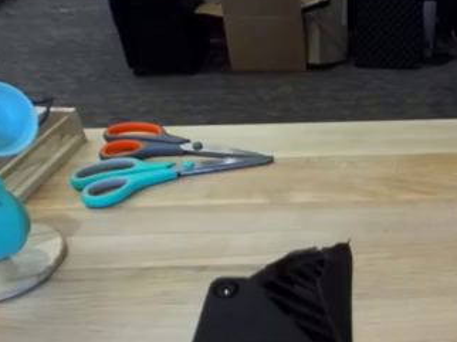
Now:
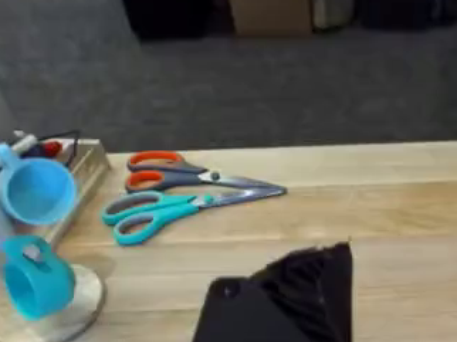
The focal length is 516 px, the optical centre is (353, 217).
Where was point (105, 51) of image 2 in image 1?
[100, 84]
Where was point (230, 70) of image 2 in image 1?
[224, 102]
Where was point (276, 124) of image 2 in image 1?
hidden
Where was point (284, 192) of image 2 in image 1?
[270, 161]
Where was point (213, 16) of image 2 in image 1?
[210, 55]
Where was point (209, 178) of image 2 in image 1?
[191, 147]
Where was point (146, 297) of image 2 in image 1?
[112, 255]
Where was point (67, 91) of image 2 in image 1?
hidden
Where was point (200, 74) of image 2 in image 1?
[194, 106]
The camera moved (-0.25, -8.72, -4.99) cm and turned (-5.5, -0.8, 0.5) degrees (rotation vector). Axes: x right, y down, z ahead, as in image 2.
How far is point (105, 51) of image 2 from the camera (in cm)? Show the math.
Match in image 1: (100, 84)
Lens distortion: small
Corrected for the turn = (100, 84) rotated by (5.5, 0.8, -0.5) degrees = (100, 33)
Shift in y = 33 - 51 = -18 px
Pixels from centre = 33 - 217 = -184 px
Depth = (focal length * move down - pixels from centre * move ahead) / shift = (516 * (-8.72) - (-184) * (-4.99)) / (-18) = (-4499.52 - 918.16) / (-18) = -5417.68 / (-18) = 301.0 cm
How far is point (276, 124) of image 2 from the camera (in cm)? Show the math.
Match in image 1: hidden, so can't triangulate
Depth: about 236.7 cm
